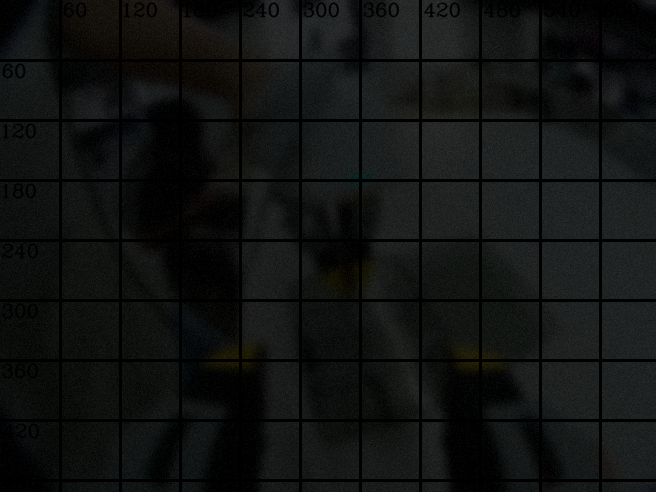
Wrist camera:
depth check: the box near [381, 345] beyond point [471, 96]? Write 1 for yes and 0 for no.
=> 0
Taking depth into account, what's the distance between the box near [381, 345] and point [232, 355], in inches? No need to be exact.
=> 7 inches
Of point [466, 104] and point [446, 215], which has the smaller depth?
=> Point [446, 215]
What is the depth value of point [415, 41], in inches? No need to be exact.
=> 128 inches
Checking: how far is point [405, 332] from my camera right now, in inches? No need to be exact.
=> 9 inches
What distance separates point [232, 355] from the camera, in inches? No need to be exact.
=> 4 inches
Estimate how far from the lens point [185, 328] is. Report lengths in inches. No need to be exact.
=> 12 inches
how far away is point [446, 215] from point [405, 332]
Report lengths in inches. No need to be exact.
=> 8 inches
